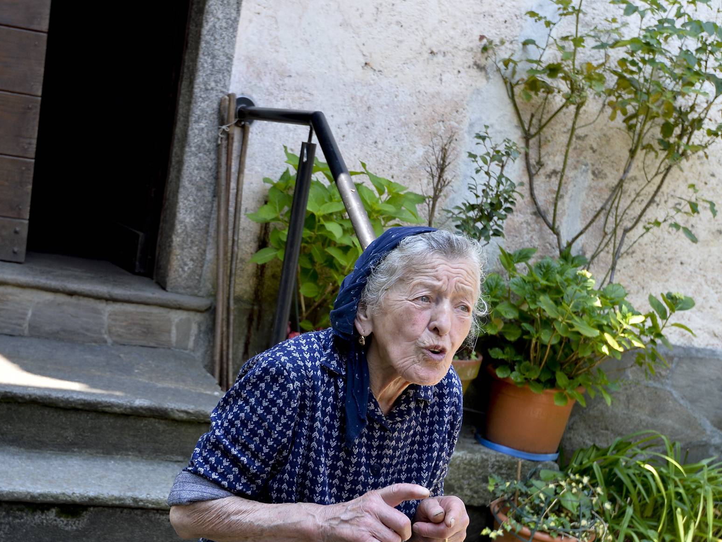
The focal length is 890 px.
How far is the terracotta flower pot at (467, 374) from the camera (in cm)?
357.8
